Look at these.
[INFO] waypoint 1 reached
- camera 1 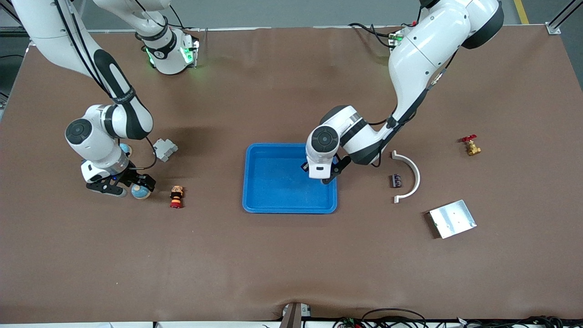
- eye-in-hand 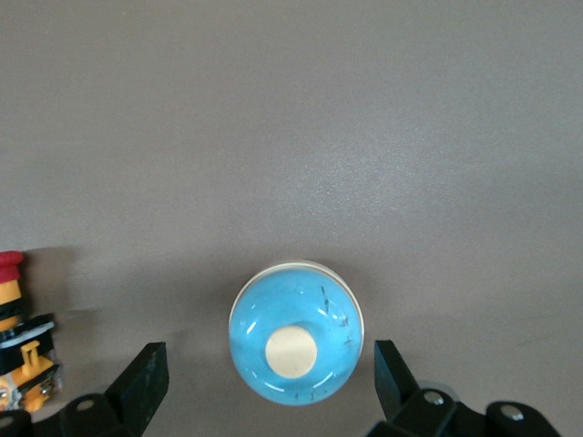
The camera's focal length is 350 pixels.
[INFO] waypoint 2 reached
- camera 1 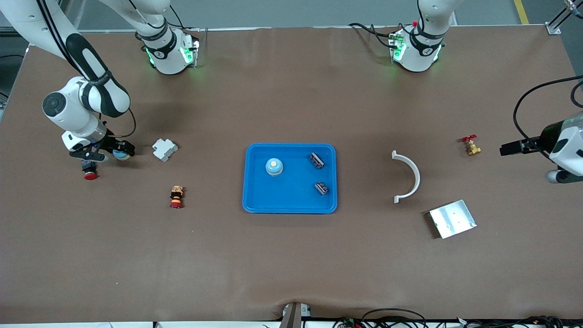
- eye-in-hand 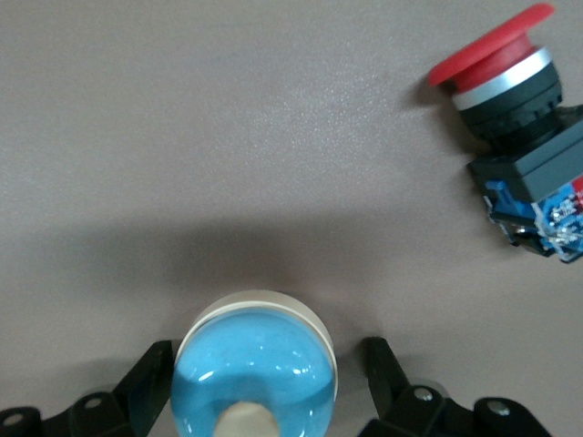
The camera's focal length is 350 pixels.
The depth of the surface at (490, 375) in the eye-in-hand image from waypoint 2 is one hundred forty-nine millimetres.
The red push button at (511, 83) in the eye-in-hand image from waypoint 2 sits one hundred six millimetres from the camera.
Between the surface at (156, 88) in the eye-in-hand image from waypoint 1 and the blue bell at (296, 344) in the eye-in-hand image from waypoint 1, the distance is one hundred forty-five millimetres.
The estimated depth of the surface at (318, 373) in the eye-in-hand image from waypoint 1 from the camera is one hundred forty-three millimetres.
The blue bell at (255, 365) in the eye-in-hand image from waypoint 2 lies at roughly one hundred twelve millimetres from the camera.
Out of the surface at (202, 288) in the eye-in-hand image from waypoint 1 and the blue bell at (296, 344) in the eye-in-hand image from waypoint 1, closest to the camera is the blue bell at (296, 344) in the eye-in-hand image from waypoint 1.
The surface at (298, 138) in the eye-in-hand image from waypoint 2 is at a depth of one hundred thirty-six millimetres.
